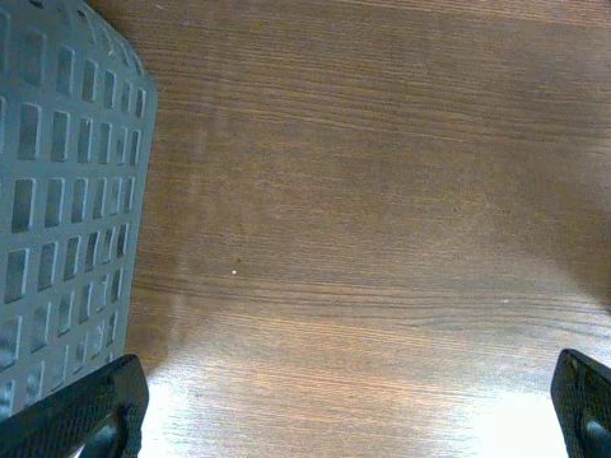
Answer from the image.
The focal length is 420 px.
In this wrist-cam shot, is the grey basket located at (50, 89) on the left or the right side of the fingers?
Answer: Should be left.
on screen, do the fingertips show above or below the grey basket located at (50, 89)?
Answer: In the photo, the fingertips are below the grey basket located at (50, 89).
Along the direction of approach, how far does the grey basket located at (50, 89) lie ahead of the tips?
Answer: 0.153 meters in the pointing direction.
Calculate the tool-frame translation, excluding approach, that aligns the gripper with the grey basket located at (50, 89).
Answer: Shift 0.158 meters left and 0.044 meters up.
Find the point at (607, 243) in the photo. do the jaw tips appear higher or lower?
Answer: In the photo, the jaw tips appear lower than the point at (607, 243).
